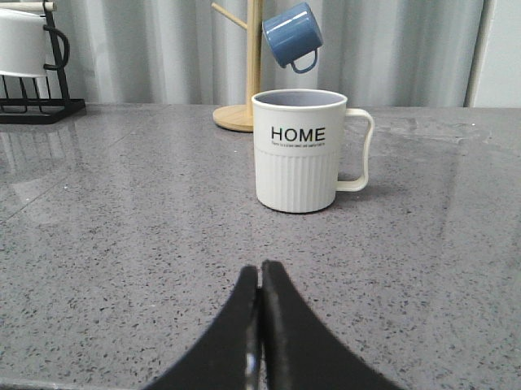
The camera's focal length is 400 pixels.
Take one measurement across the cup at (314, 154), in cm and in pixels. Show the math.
True span ≈ 11.5 cm
Endpoints: (312, 89), (316, 210)
Span in the image = √((316 - 312)² + (210 - 89)²) = 121 px
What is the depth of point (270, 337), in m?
0.09
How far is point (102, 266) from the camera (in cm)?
27.7
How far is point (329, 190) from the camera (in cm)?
34.7
